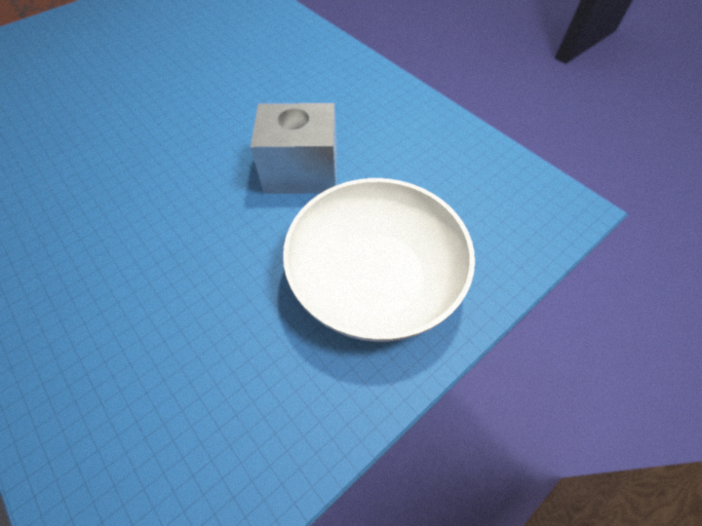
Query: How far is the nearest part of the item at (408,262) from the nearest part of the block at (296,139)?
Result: 0.027 meters
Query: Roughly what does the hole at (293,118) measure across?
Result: 0.029 meters
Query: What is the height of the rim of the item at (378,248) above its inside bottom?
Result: 0.037 meters
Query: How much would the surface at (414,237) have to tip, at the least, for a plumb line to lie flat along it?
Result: 56°
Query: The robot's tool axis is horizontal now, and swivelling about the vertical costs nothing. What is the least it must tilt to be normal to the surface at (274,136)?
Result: 90°
